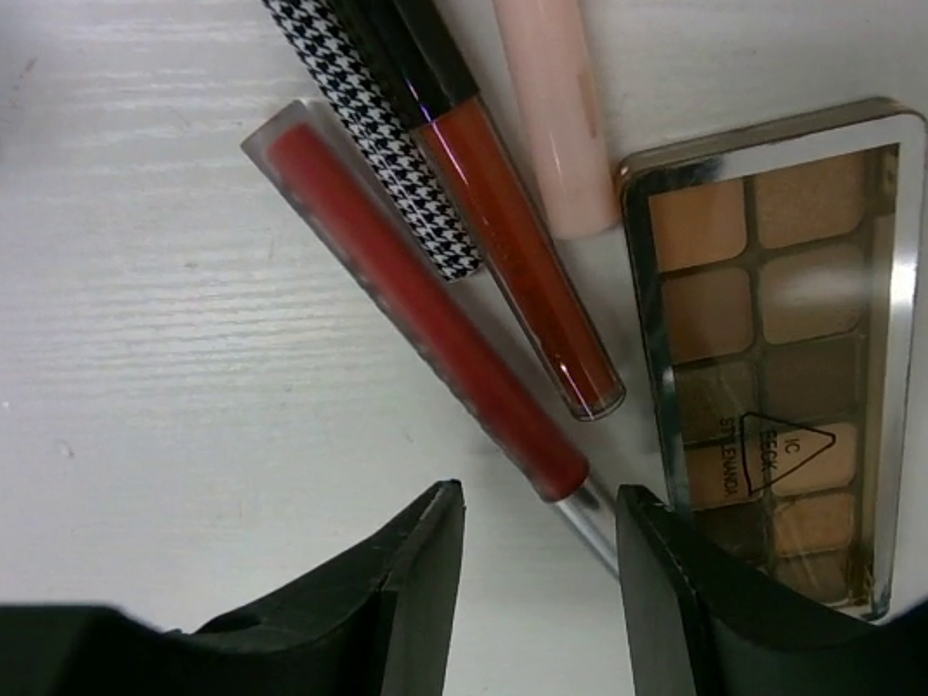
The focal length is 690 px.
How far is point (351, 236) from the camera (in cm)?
11.9
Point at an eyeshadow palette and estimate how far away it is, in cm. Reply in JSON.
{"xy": [776, 231], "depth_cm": 12.4}
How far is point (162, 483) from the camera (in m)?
0.162
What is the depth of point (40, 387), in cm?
14.7
